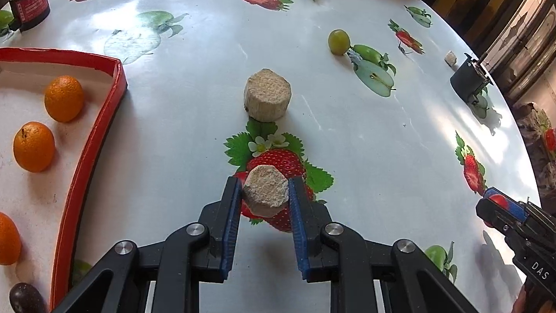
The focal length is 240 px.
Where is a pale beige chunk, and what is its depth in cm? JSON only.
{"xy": [266, 191], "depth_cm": 10.9}
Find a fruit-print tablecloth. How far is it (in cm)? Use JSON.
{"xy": [198, 53], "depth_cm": 21.2}
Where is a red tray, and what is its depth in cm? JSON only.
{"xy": [97, 126], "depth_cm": 12.0}
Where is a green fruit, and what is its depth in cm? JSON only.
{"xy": [339, 42], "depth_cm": 24.5}
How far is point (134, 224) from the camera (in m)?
0.121
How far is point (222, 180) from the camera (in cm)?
15.2
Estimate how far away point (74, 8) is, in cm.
21.9
